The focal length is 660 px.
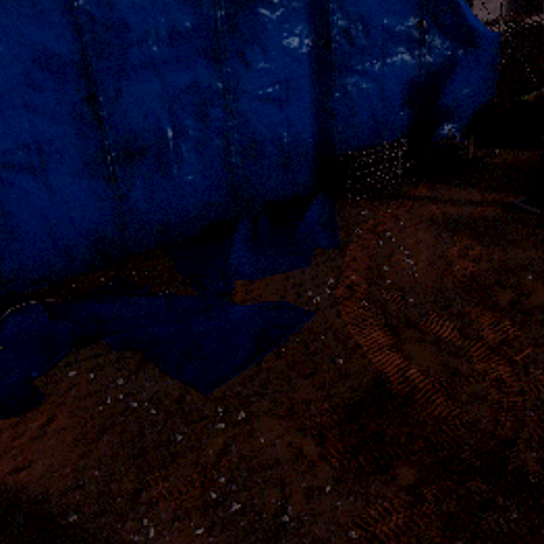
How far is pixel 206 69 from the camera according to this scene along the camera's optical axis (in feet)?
64.7

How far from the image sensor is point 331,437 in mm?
12856

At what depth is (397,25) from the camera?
75.5 ft

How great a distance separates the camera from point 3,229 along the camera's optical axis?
709 inches

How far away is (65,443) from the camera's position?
1326 cm

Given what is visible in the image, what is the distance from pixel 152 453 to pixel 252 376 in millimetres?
2922

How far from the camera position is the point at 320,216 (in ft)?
71.1

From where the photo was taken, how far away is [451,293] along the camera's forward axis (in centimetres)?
1701

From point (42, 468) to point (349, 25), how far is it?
16.4 meters

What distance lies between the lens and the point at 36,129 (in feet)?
57.9

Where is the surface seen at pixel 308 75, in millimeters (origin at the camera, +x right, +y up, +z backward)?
(1167, 6178, -21724)

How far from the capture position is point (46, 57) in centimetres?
1718

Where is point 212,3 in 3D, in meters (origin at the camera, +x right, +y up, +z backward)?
(-1.65, 7.42, -19.11)

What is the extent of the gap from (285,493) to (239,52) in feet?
44.2

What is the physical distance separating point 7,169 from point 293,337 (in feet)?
28.6

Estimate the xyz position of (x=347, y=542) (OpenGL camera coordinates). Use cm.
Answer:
(124, -446, -1058)

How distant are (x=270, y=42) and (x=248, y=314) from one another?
8841 millimetres

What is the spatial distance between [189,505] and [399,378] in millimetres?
5261
